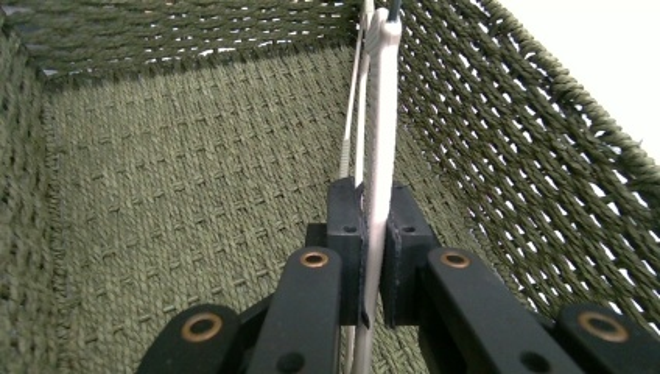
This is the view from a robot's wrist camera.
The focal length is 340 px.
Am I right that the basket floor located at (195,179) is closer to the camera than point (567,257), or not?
no

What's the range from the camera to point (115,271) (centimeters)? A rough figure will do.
19 centimeters or so.

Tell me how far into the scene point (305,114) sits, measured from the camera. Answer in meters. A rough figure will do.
Point (305,114) sits about 0.27 meters away.

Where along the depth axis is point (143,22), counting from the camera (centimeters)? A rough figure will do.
23 centimeters from the camera.

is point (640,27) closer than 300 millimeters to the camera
no

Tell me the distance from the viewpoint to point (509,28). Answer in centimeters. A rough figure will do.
The camera is 17 centimeters from point (509,28).

